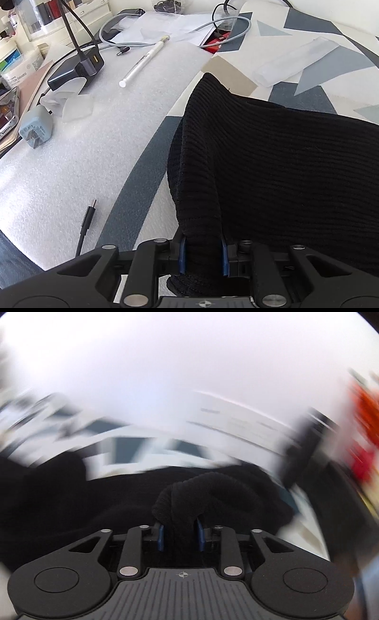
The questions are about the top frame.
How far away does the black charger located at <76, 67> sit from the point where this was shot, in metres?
approx. 0.240 m
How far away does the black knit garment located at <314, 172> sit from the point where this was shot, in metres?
approx. 0.151 m
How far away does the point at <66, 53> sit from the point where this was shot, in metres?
approx. 0.414 m
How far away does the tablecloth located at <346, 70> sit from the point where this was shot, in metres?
approx. 0.250 m
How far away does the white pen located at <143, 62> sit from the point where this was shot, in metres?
approx. 0.267 m
